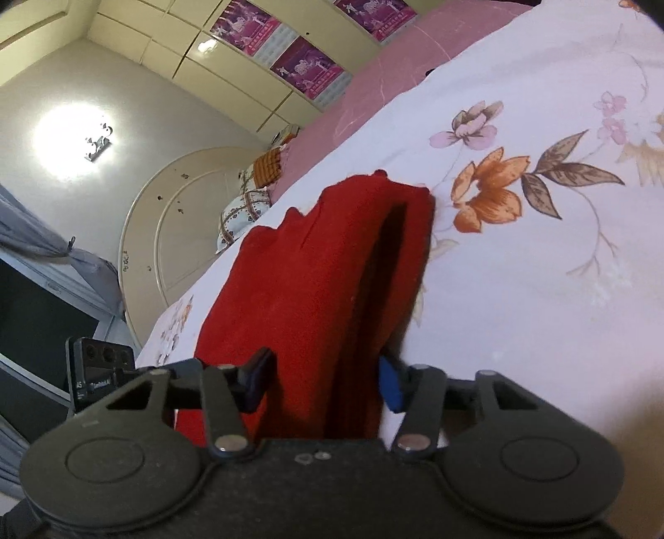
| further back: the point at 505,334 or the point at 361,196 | the point at 361,196 |
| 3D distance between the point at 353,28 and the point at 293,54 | 507 millimeters |
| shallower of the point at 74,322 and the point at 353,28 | the point at 74,322 |
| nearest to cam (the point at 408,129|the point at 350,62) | the point at 408,129 |
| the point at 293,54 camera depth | 1889 millimeters |
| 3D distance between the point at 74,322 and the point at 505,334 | 1754 millimeters |
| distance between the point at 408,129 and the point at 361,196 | 156 millimeters |
